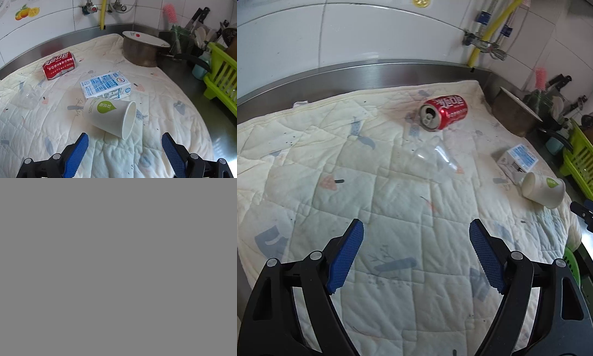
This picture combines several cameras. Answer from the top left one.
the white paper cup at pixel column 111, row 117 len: 10.2 centimetres
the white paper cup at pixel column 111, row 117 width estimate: 5.6 centimetres
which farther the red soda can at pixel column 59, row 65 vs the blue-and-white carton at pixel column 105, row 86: the red soda can
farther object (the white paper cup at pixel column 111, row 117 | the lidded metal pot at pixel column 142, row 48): the lidded metal pot
